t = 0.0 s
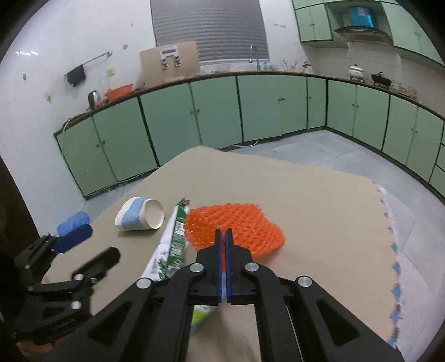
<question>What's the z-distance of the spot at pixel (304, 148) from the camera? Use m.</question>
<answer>1.60 meters</answer>
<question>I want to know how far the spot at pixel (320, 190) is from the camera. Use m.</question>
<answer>0.29 meters</answer>
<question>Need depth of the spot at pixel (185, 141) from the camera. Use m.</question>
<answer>1.50 meters</answer>
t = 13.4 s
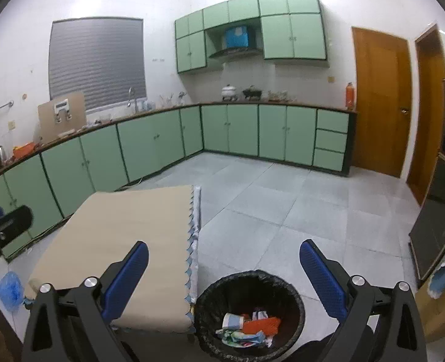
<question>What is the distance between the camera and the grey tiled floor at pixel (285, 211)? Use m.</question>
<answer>1.45 meters</answer>
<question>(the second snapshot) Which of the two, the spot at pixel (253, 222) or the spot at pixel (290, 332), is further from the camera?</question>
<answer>the spot at pixel (253, 222)</answer>
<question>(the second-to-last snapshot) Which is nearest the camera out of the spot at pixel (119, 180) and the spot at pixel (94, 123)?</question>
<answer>the spot at pixel (94, 123)</answer>
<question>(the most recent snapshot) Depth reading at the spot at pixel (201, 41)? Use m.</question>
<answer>2.32 meters</answer>
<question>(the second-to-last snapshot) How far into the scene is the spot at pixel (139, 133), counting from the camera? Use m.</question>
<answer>1.29 meters</answer>
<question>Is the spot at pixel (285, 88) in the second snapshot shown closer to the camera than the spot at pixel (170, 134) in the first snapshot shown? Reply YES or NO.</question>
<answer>NO</answer>
